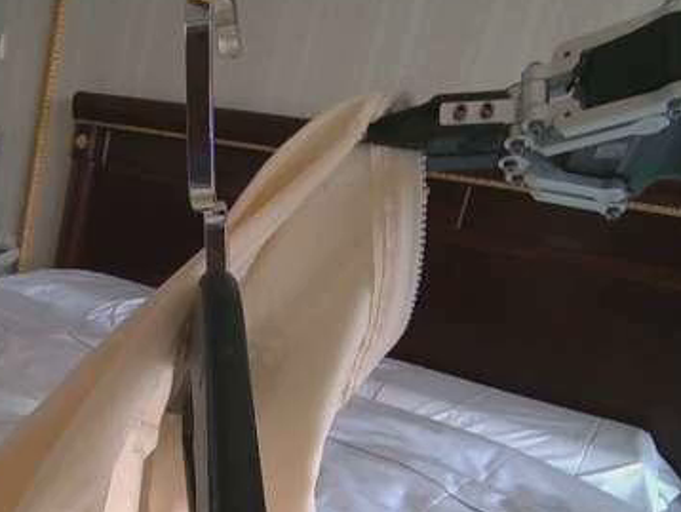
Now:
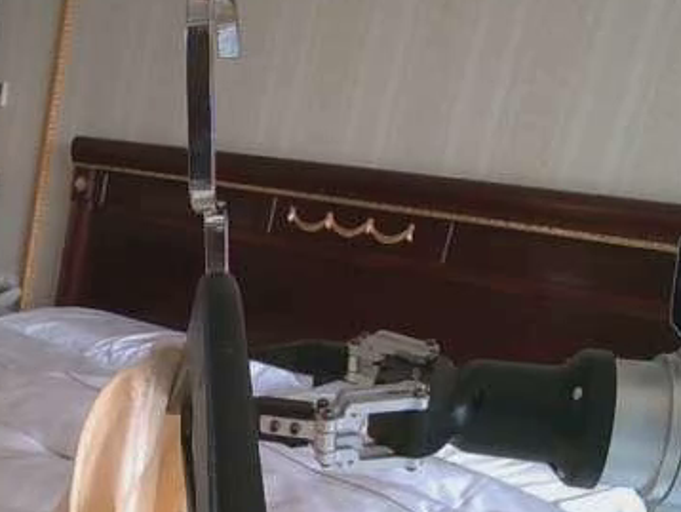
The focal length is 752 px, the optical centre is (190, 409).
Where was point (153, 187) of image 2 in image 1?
[157, 145]
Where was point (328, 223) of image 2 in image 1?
hidden
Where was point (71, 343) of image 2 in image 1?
[73, 306]
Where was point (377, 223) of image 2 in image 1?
hidden
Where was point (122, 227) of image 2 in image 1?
[125, 187]
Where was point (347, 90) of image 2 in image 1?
[362, 45]
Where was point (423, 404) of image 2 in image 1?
moved
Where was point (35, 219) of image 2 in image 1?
[33, 178]
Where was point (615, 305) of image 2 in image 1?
[636, 274]
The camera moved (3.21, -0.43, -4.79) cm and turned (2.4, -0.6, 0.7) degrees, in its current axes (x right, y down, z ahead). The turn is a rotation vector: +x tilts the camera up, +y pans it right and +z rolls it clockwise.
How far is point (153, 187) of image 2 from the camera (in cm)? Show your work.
Match in image 1: (157, 145)
Lens distortion: small
Without the rotation = (157, 145) rotated by (-2.4, 0.6, -0.7) degrees = (162, 180)
Parallax in x = 162 - 153 = 9 px, too small to triangulate
Depth by eye ≈ 224.0 cm
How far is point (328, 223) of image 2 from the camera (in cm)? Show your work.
Match in image 1: hidden, so can't triangulate
Depth by eye ≈ 193.3 cm
